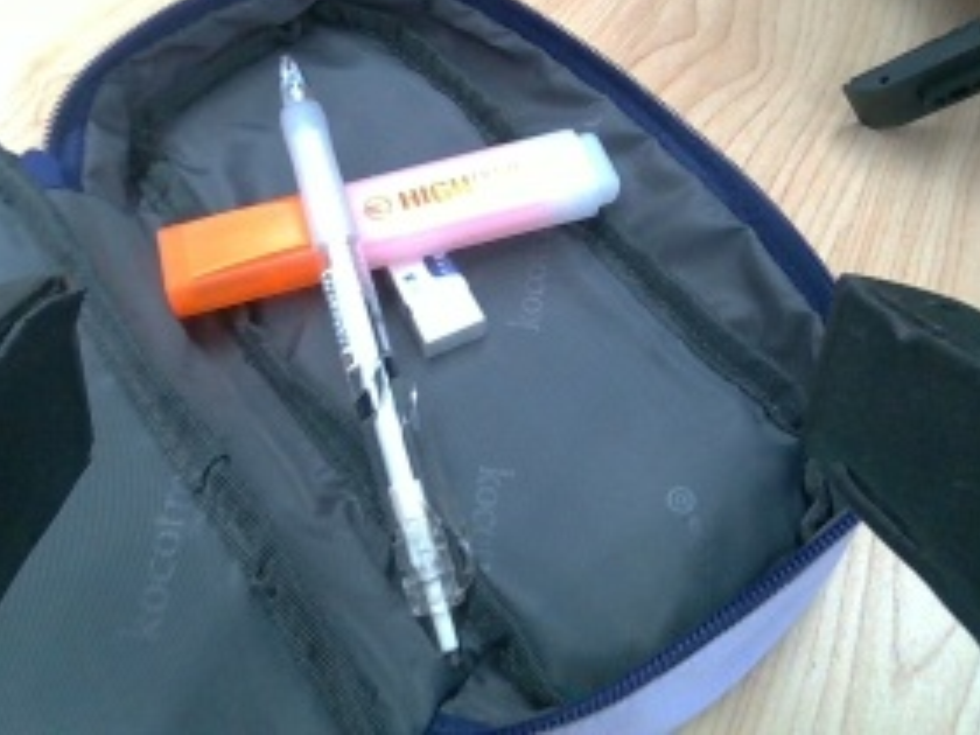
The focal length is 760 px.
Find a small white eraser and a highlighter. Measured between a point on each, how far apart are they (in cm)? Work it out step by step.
Small white eraser: at (439, 306), depth ≈ 19.8 cm
Highlighter: at (393, 218), depth ≈ 19.5 cm
Gap across the image ≈ 2.5 cm
Depth gap = 19.8 - 19.5 = 0.3 cm
Total distance = √(gap across the image² + depth gap²) = √(2.5² + 0.3²) = 2.5 cm
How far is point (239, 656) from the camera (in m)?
0.144
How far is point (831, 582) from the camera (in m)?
0.184
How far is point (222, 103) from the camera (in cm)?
23.8
